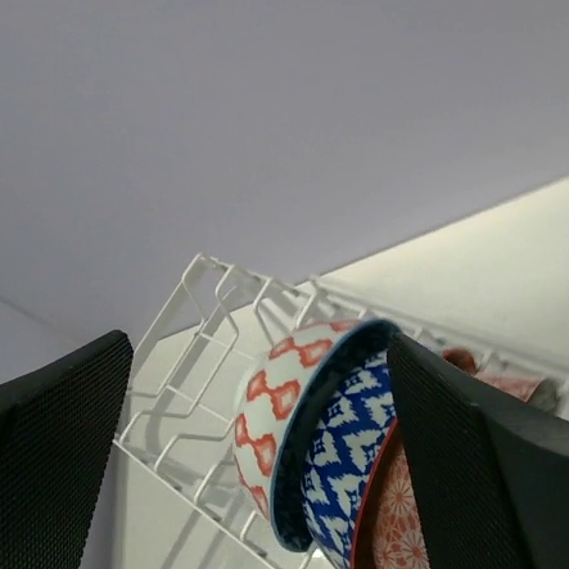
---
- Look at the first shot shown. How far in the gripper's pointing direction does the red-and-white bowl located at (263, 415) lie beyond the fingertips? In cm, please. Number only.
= 0.9
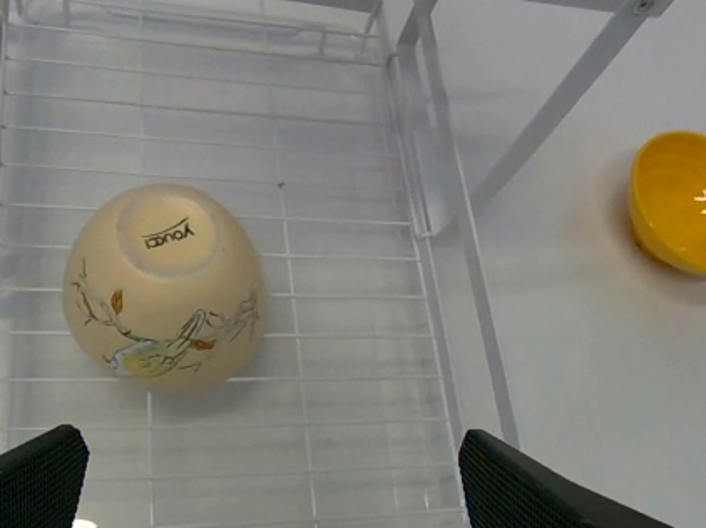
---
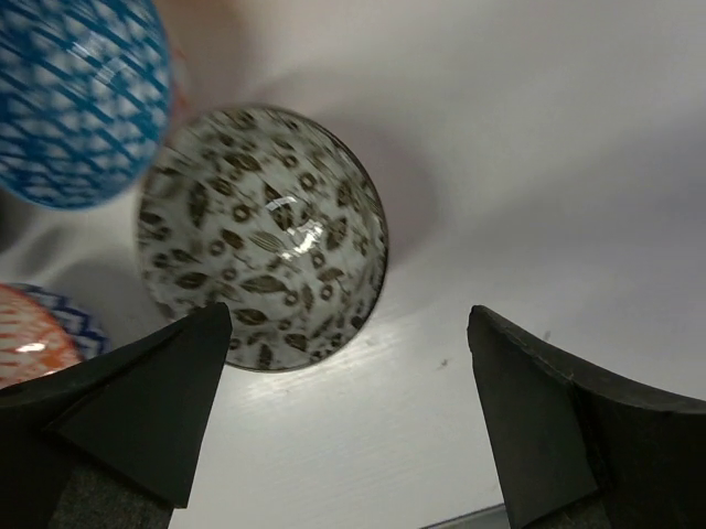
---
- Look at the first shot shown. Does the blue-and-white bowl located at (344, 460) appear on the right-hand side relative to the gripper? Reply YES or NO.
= YES
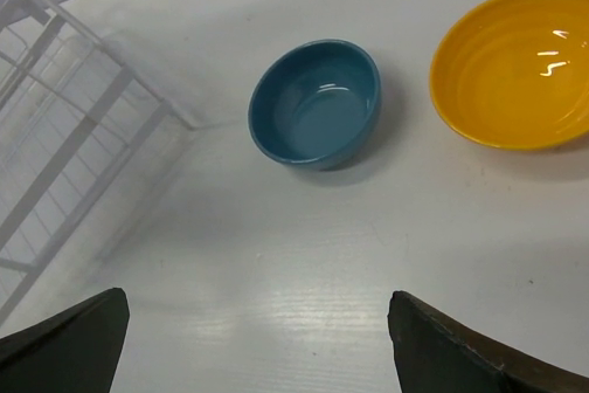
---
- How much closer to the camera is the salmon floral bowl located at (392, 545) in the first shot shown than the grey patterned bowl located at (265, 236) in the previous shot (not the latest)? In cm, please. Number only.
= 6.6
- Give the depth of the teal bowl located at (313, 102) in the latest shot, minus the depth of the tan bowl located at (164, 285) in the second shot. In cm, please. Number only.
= 11.7
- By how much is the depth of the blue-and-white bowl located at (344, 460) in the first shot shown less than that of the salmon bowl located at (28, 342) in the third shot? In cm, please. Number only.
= 8.7
